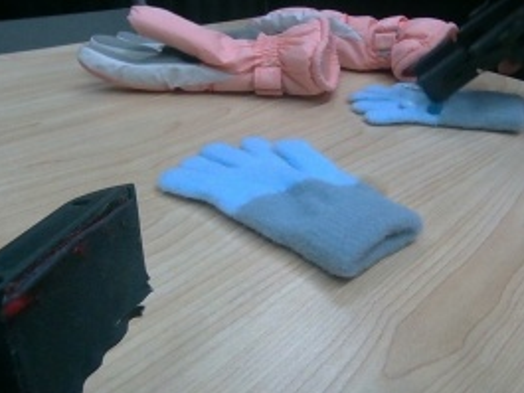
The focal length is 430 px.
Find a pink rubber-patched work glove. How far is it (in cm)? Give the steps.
Position in the image: (269, 64)
Opposite edges: (84, 46), (335, 54)
Span in the image = sqrt((335 - 84)^2 + (54 - 46)^2) = 251 px
Real span ≈ 19.8 cm
Depth = focal length * real span / span in the image = 430 * 19.8 / 251 = 33.9 cm
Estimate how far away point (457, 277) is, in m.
0.189
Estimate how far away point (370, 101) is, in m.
0.342
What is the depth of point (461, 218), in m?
0.226
